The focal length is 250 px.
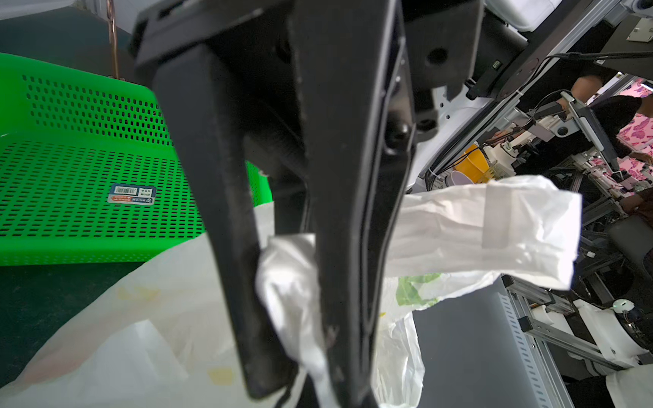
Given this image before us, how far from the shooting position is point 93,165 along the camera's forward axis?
38.8 centimetres

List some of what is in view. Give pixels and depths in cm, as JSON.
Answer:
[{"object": "green perforated tray", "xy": [74, 170], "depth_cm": 37.4}]

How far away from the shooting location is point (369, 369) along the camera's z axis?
68 mm

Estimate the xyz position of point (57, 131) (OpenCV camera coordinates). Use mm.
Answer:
(-394, -100, 385)

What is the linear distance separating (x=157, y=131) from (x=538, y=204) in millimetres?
508

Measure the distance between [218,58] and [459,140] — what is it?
79.4 centimetres

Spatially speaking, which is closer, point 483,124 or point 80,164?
point 80,164

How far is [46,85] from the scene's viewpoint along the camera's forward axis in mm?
348

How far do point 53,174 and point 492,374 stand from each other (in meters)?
0.788

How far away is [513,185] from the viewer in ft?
0.254

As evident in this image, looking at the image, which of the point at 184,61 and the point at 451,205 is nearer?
the point at 184,61

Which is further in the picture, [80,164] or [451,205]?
[80,164]

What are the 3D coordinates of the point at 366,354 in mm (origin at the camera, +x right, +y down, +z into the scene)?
(11, 36, 67)

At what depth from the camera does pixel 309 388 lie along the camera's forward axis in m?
0.067

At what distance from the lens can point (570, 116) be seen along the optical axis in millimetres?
579

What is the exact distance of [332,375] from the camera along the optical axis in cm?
6.8

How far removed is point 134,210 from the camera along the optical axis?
1.239 feet

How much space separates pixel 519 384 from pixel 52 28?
1.154m
